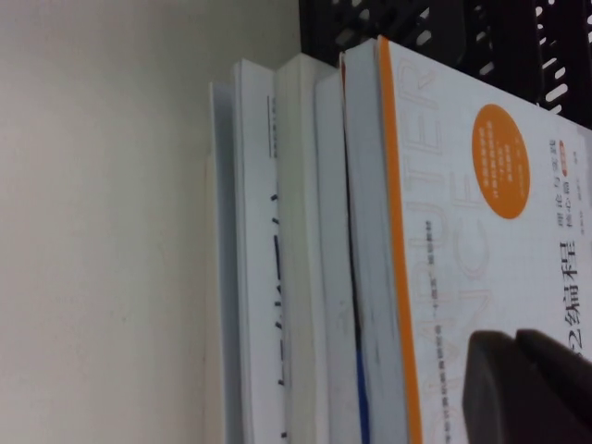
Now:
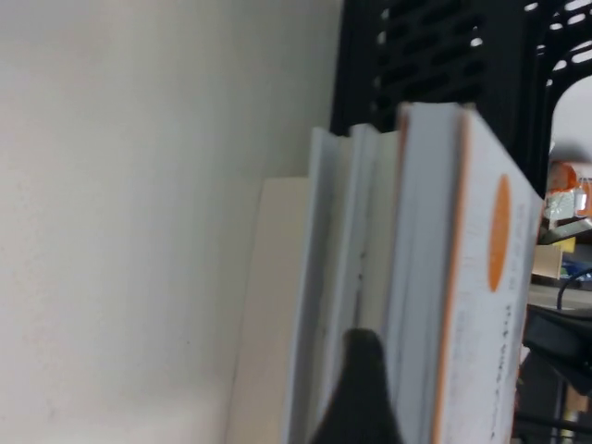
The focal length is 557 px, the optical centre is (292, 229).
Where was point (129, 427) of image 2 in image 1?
[51, 401]
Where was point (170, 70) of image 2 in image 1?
[62, 64]
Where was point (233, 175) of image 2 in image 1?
[163, 156]
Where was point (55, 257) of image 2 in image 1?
out of view
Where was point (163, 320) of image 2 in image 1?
[82, 296]
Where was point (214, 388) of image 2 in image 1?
[168, 369]
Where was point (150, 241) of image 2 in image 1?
[54, 220]
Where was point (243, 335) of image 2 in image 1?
[202, 314]
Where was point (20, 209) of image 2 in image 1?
out of view
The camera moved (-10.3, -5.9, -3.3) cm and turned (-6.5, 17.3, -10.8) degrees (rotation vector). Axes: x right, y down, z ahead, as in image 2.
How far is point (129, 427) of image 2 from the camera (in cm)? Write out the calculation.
Same point in image 1: (51, 401)
Lens distortion: small
Corrected for the turn = (51, 401) rotated by (6.5, -17.3, 10.8) degrees = (-206, 289)
Disparity in x = -206 - 129 = -335 px
Pixels from centre = -206 - 292 = -498 px
Depth = (focal length * move right - pixels from centre * move ahead) / disparity = (557 * (-10.3) - (-498) * (-3.3)) / (-335) = (-5737.1 - 1643.4) / (-335) = -7380.5 / (-335) = 22.0 cm
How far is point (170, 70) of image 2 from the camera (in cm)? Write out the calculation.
Same point in image 1: (62, 64)
Lens distortion: small
Corrected for the turn = (62, 64) rotated by (6.5, -17.3, 10.8) degrees = (-135, -118)
Disparity in x = -135 - 170 = -305 px
Pixels from centre = -135 - 292 = -427 px
Depth = (focal length * move right - pixels from centre * move ahead) / disparity = (557 * (-10.3) - (-427) * (-3.3)) / (-305) = (-5737.1 - 1409.1) / (-305) = -7146.2 / (-305) = 23.4 cm
